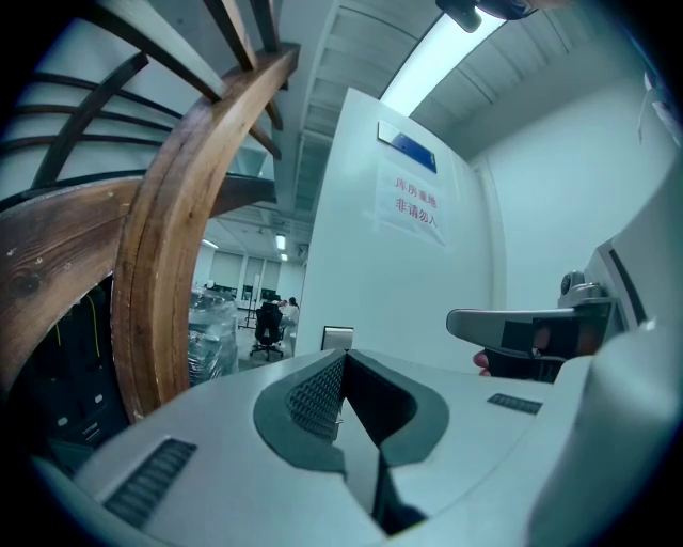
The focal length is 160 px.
whats closer to the camera pixel (384, 206) or pixel (304, 162) pixel (384, 206)
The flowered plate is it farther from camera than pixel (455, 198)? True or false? No flowered plate visible.
Say the depth of pixel (258, 274). Use mm. 3073
Where in the image do you see the lock plate, and how far from the camera (in mm)? (336, 339), 333 millimetres
